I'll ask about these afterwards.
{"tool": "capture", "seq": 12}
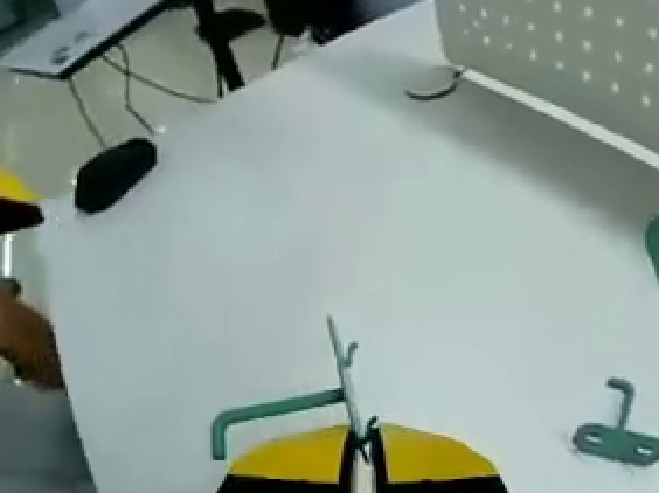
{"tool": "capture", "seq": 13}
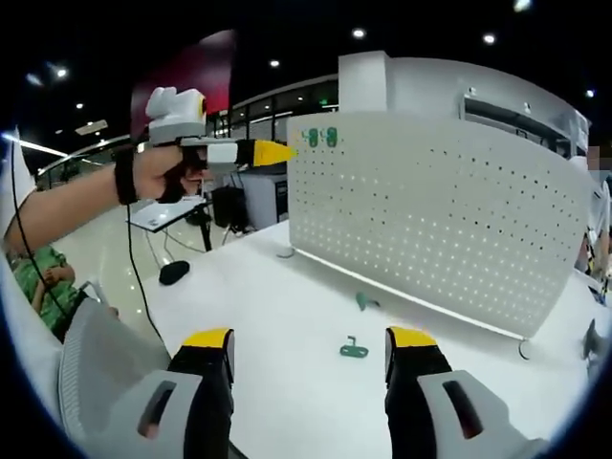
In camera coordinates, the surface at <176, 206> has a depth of 0.67 metres.
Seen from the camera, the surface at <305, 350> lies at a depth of 0.29 metres.
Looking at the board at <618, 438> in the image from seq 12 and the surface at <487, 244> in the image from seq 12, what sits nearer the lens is the board at <618, 438> in the image from seq 12.
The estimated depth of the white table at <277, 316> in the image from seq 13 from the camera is 0.36 metres.
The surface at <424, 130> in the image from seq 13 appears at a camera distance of 0.27 metres.
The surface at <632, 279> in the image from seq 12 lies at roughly 0.25 metres from the camera.
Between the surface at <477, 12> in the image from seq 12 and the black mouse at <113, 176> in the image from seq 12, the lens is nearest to the surface at <477, 12> in the image from seq 12.
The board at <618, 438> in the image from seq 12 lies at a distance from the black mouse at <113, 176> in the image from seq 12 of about 0.45 metres.
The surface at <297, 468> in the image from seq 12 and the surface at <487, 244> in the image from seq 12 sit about 0.24 metres from each other.
